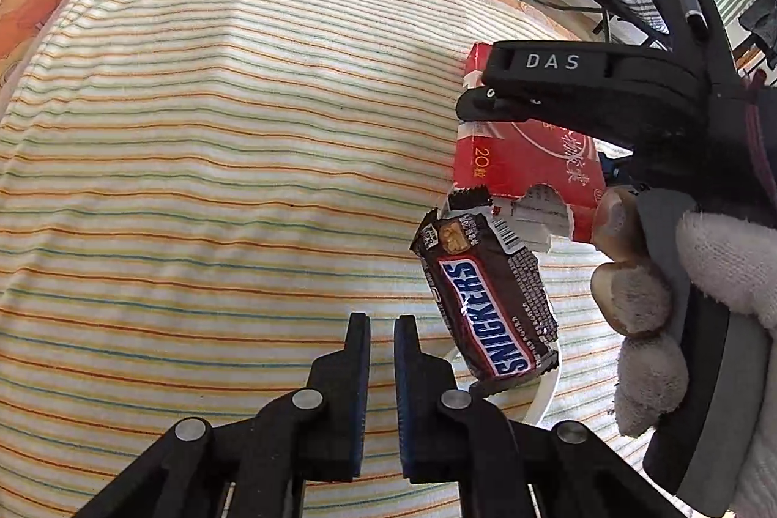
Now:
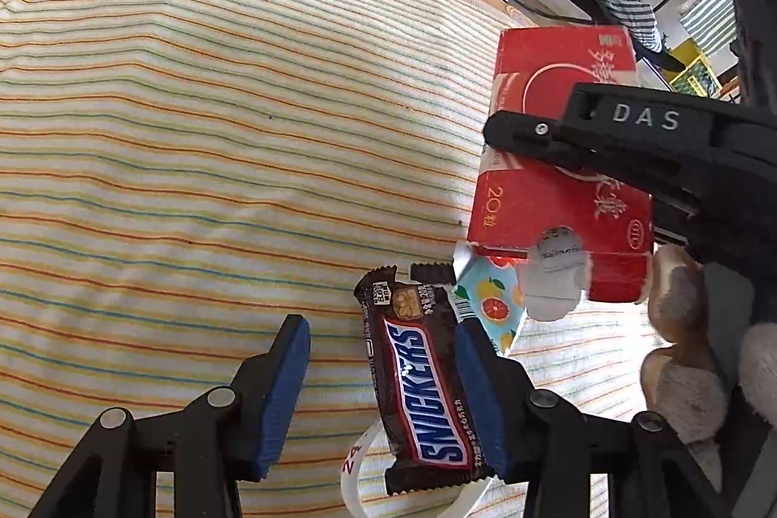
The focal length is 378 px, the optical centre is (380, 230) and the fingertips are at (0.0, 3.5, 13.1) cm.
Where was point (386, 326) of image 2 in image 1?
[442, 266]
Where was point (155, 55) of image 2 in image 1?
[236, 60]
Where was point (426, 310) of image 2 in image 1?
[472, 241]
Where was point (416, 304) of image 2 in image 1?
[462, 237]
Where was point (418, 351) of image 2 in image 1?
[473, 280]
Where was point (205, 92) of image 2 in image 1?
[283, 89]
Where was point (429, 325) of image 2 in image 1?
[477, 253]
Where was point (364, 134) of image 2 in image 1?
[419, 119]
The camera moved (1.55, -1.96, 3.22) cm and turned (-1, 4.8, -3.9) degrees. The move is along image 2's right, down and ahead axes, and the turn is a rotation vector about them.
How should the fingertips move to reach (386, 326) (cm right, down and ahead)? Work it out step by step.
In image 1: (442, 266)
Lens distortion: small
Corrected for the turn = (442, 266) rotated by (1, -4.8, 3.9) degrees = (407, 262)
Disparity in y = 262 - 326 = -64 px
Pixels from centre = 262 - 230 = 32 px
Depth = (focal length × move down - pixels from centre × move ahead) / disparity = (378 × (-1.96) - 32 × 3.22) / (-64) = (-740.88 - 103.04) / (-64) = -843.92 / (-64) = 13.2 cm
Right of the camera = (x - centre x) × depth / focal length = (386 - 380) × 13.2 / 378 = 0.2 cm
Down from the camera = (y - centre y) × depth / focal length = (326 - 230) × 13.2 / 378 = 3.4 cm
Offset = (right, down, depth) - fingertips = (0.2, 3.4, 13.2) - (0.0, 3.5, 13.1) = (0.2, -0.1, 0.1) cm
Would the fingertips close on that exact spot? yes
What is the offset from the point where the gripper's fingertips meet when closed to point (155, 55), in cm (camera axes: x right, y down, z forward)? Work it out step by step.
In image 1: (236, 60)
Lens distortion: too large to triangulate
Depth by eye ≈ 13.1 cm
Right of the camera ≈ -9.9 cm
Down from the camera ≈ -7.7 cm
Offset = (right, down, depth) - fingertips = (-9.9, -7.7, 13.1) - (0.0, 3.5, 13.1) = (-9.9, -11.2, 0.0) cm
Would the fingertips close on that exact spot? no
